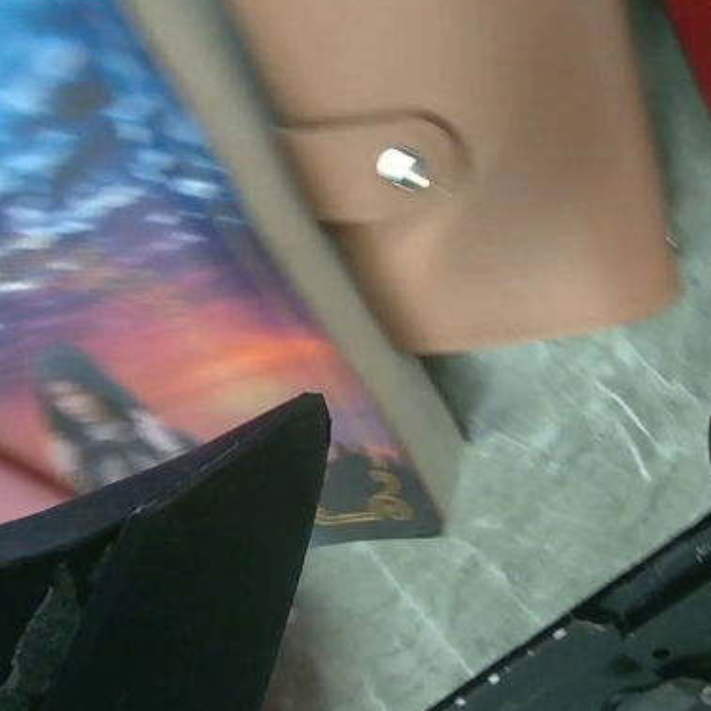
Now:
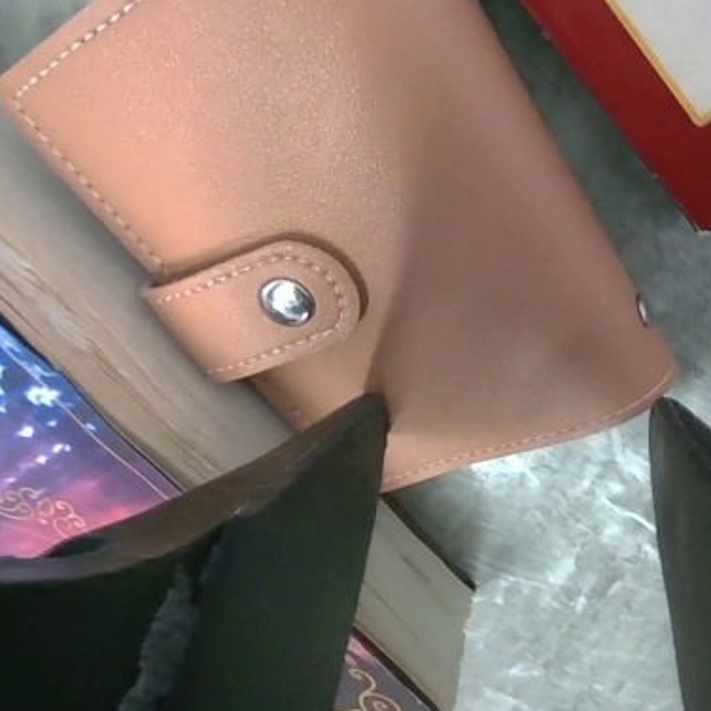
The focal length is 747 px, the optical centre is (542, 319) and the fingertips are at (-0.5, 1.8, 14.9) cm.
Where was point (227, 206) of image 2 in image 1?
[371, 80]
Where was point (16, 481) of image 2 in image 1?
[138, 262]
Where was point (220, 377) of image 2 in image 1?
[326, 216]
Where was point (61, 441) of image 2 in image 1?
[195, 233]
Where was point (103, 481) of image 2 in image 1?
[214, 275]
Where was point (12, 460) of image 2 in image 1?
[144, 242]
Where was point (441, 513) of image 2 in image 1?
[461, 369]
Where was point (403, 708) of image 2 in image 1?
[414, 511]
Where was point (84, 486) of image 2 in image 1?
[193, 276]
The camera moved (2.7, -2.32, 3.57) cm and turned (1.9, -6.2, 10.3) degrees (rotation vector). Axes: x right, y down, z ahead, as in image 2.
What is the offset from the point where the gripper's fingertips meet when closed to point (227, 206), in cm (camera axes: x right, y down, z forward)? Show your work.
Match in image 1: (371, 80)
Lens distortion: small
With the camera's turn undone = (371, 80) rotated by (-1.9, 6.2, -10.3) degrees = (419, 138)
Shift in x = 419 - 227 = 192 px
Pixels from centre = 419 - 542 = -123 px
Depth = (focal length · move right - pixels from centre · move ahead) / shift = (747 · 2.7 - (-123) · 3.57) / 192 = (2016.9 - (-439.11)) / 192 = 2456.01 / 192 = 12.8 cm
Right of the camera = (x - centre x) · depth / focal length = (227 - 542) · 12.8 / 747 = -5.4 cm
Down from the camera = (y - centre y) · depth / focal length = (206 - 319) · 12.8 / 747 = -1.9 cm
Offset = (right, down, depth) - fingertips = (-5.4, -1.9, 12.8) - (-0.5, 1.8, 14.9) = (-4.9, -3.7, -2.1) cm
Would closing now pinch that exact spot? no
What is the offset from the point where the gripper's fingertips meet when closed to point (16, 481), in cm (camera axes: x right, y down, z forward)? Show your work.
Match in image 1: (138, 262)
Lens distortion: small
With the camera's turn undone = (138, 262) rotated by (-1.9, 6.2, -10.3) degrees = (236, 351)
Shift in x = 236 - 16 = 220 px
Pixels from centre = 236 - 542 = -306 px
Depth = (focal length · move right - pixels from centre · move ahead) / shift = (747 · 2.7 - (-306) · 3.57) / 220 = (2016.9 - (-1092.42)) / 220 = 3109.32 / 220 = 14.1 cm
Right of the camera ≈ -10.1 cm
Down from the camera ≈ 3.1 cm
Offset = (right, down, depth) - fingertips = (-10.1, 3.1, 14.1) - (-0.5, 1.8, 14.9) = (-9.6, 1.3, -0.8) cm
Would closing now pinch that exact spot? no
